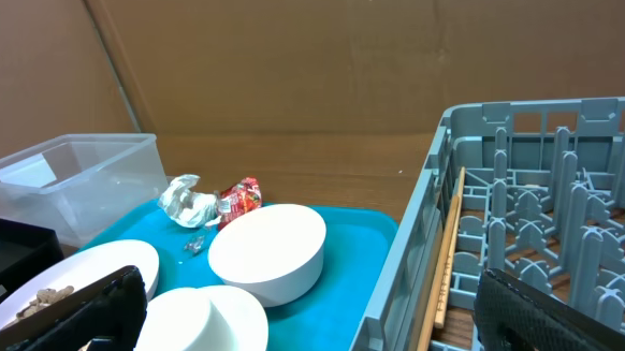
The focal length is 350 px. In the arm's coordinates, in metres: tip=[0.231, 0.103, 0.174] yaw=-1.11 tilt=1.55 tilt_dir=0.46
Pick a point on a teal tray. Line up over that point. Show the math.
Teal tray: at (314, 322)
Going straight down, the gripper lands: below the image
Offset right in the image ≈ -0.034 m
Offset up in the image ≈ 0.143 m
Image right, in the arm's axes = (cos(yaw), sin(yaw)) = (cos(-1.11), sin(-1.11)) = (0.445, -0.896)
Image up, in the arm's axes = (-sin(yaw), cos(yaw)) = (0.896, 0.445)
Move = offset right × image right + offset up × image up = -0.034 × (0.445, -0.896) + 0.143 × (0.896, 0.445) = (0.113, 0.094) m
New position = tip + move = (0.231, 0.103) + (0.113, 0.094) = (0.344, 0.197) m
Length of the move = √(0.113² + 0.094²) = 0.147 m
Lined up to begin with (within 0.02 m)? 0.147 ≥ 0.02, so no
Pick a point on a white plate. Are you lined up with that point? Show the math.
White plate: at (89, 265)
Going straight down, the gripper lands: below the image
Offset right in the image ≈ -0.319 m
Offset up in the image ≈ 0.262 m
Image right, in the arm's axes = (cos(yaw), sin(yaw)) = (cos(-1.11), sin(-1.11)) = (0.445, -0.896)
Image up, in the arm's axes = (-sin(yaw), cos(yaw)) = (0.896, 0.445)
Move = offset right × image right + offset up × image up = -0.319 × (0.445, -0.896) + 0.262 × (0.896, 0.445) = (0.093, 0.402) m
New position = tip + move = (0.231, 0.103) + (0.093, 0.402) = (0.324, 0.505) m
Length of the move = √(0.093² + 0.402²) = 0.413 m
Lined up (within 0.02 m)? 0.413 ≥ 0.02, so no
